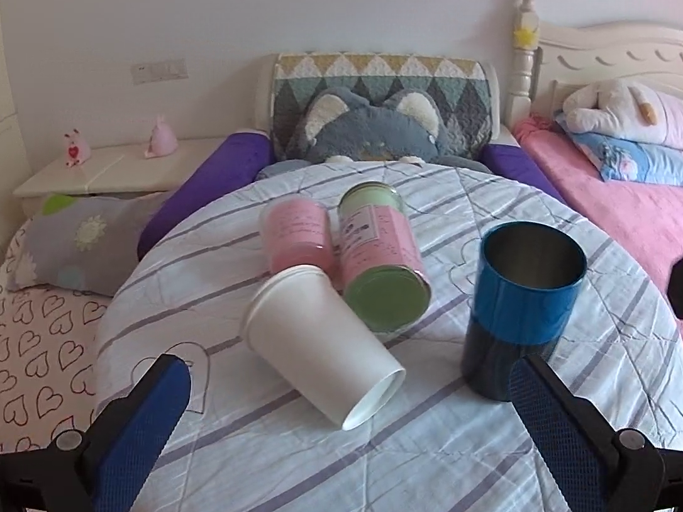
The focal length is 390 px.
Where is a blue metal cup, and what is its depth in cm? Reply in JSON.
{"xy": [523, 306], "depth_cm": 18.5}
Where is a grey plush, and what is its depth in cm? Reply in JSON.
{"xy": [369, 133], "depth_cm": 97.0}
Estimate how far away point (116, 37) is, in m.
1.149
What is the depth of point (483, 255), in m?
0.202
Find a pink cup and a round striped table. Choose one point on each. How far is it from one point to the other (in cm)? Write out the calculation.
Pink cup: at (297, 233), depth ≈ 31.3 cm
Round striped table: at (356, 492), depth ≈ 18.6 cm
Difference in the image plane ≈ 15.5 cm
Depth difference = 31.3 - 18.6 = 12.7 cm
Straight-line distance = √(difference in the image plane² + depth difference²) = √(15.5² + 12.7²) = 20.0 cm
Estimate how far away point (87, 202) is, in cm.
102.4
